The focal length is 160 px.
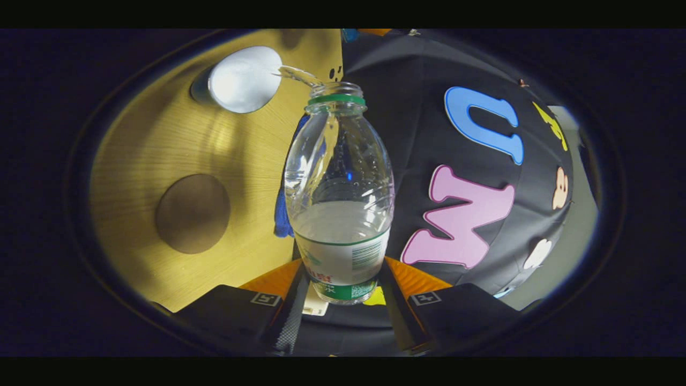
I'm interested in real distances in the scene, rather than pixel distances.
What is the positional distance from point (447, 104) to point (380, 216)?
1.943 feet

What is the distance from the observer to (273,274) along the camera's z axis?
106 millimetres

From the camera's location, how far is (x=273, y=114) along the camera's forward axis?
22.1 centimetres

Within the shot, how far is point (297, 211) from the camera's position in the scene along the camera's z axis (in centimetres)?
9.0

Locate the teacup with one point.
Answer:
(241, 80)

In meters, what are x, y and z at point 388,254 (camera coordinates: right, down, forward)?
(0.144, 0.174, 0.479)

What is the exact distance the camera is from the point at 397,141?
42.9 centimetres

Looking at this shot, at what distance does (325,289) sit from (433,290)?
0.274 feet

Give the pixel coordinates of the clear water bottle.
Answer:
[339, 198]

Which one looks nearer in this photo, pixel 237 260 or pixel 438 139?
pixel 237 260

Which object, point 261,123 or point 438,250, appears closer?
point 261,123

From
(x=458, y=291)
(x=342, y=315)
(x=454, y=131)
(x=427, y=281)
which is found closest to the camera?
(x=458, y=291)

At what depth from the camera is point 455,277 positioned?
0.431 metres

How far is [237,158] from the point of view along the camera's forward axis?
0.592 feet

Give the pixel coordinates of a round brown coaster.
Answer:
[193, 213]

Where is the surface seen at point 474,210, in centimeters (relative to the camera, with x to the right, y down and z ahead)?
(42.9, 1.7, 39.0)

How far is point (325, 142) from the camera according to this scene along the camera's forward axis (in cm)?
7.6

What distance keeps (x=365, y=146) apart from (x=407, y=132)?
0.444 meters

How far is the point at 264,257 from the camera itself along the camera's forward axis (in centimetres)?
33.8

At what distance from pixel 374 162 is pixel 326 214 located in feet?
0.131
